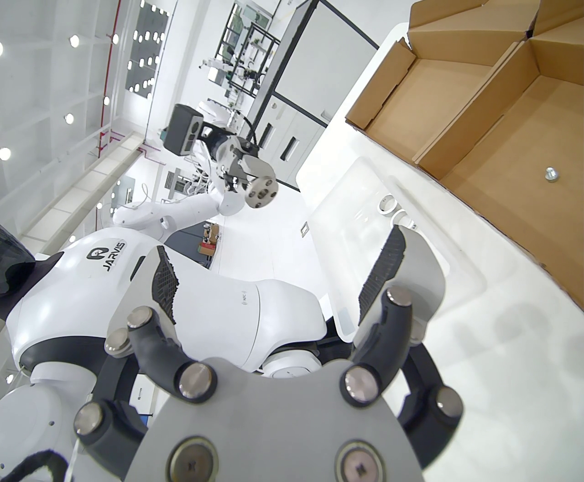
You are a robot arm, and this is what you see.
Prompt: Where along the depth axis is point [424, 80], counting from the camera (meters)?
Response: 0.462 m.

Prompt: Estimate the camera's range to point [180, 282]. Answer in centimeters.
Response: 46.9 cm.

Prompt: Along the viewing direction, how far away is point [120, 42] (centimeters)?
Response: 444.8 cm.

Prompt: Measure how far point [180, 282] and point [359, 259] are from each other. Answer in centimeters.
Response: 39.3 cm.

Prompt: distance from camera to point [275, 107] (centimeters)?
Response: 93.9 cm.

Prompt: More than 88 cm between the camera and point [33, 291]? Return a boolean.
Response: False

